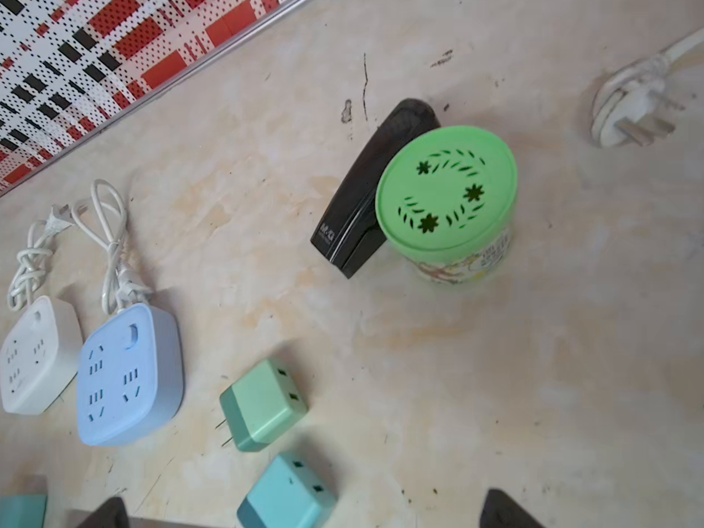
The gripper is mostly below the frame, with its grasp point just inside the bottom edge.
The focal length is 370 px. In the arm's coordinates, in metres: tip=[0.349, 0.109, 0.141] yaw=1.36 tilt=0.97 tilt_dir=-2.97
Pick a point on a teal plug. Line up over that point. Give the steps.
Teal plug: at (263, 403)
Spot straight below the gripper: (414, 494)
Offset right in the picture ≈ -0.082 m
Offset up in the picture ≈ 0.049 m
Picture right, in the arm's axes = (cos(yaw), sin(yaw)) = (cos(1.36), sin(1.36)) = (0.209, 0.978)
Picture up, in the arm's axes = (-sin(yaw), cos(yaw)) = (-0.978, 0.209)
Move = offset right × picture right + offset up × picture up = -0.082 × (0.209, 0.978) + 0.049 × (-0.978, 0.209) = (-0.065, -0.070) m
New position = tip + move = (0.349, 0.109) + (-0.065, -0.070) = (0.284, 0.039) m
Distance to move = √((-0.065)² + (-0.070)²) = 0.096 m
Lined up to begin with (within 0.02 m)? 0.096 ≥ 0.02, so no
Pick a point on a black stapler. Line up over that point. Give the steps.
Black stapler: at (347, 237)
Spot straight below the gripper: (414, 494)
Offset right in the picture ≈ -0.015 m
Offset up in the picture ≈ 0.137 m
Picture right, in the arm's axes = (cos(yaw), sin(yaw)) = (cos(1.36), sin(1.36)) = (0.209, 0.978)
Picture up, in the arm's axes = (-sin(yaw), cos(yaw)) = (-0.978, 0.209)
Move = offset right × picture right + offset up × picture up = -0.015 × (0.209, 0.978) + 0.137 × (-0.978, 0.209) = (-0.137, 0.014) m
New position = tip + move = (0.349, 0.109) + (-0.137, 0.014) = (0.212, 0.123) m
Distance to move = √((-0.137)² + 0.014²) = 0.138 m
Lined up to begin with (within 0.02 m)? 0.138 ≥ 0.02, so no
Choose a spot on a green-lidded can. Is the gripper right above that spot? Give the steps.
Green-lidded can: at (447, 184)
Spot straight below the gripper: (414, 494)
Offset right in the picture ≈ 0.047 m
Offset up in the picture ≈ 0.136 m
Picture right, in the arm's axes = (cos(yaw), sin(yaw)) = (cos(1.36), sin(1.36)) = (0.209, 0.978)
Picture up, in the arm's axes = (-sin(yaw), cos(yaw)) = (-0.978, 0.209)
Move = offset right × picture right + offset up × picture up = 0.047 × (0.209, 0.978) + 0.136 × (-0.978, 0.209) = (-0.123, 0.074) m
New position = tip + move = (0.349, 0.109) + (-0.123, 0.074) = (0.226, 0.183) m
Distance to move = √((-0.123)² + 0.074²) = 0.144 m
Lined up (within 0.02 m)? 0.144 ≥ 0.02, so no
